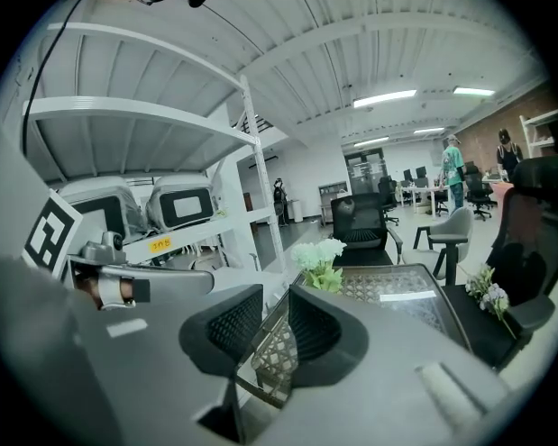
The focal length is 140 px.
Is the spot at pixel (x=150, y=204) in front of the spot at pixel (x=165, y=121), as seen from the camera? no
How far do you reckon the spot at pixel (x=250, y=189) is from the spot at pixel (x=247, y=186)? 0.18 m
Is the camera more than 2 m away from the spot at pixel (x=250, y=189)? yes
